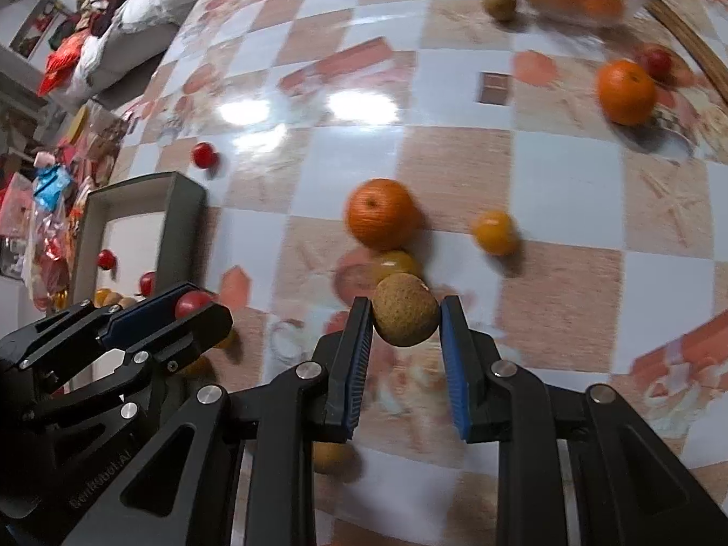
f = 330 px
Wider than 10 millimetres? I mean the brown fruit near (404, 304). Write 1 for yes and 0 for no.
1
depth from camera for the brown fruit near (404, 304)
~112 millimetres
